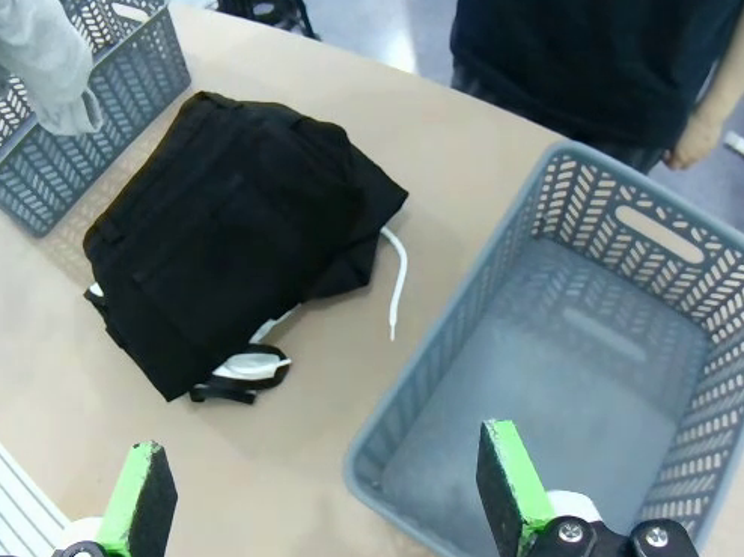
[request] Would the horizontal pixel coordinate of the centre be smaller than that of the black garment at (253, 217)?
A. yes
B. no
[reply] B
[request] Would the horizontal pixel coordinate of the centre be larger than that of the basket at (612, 324)?
A. yes
B. no
[reply] B
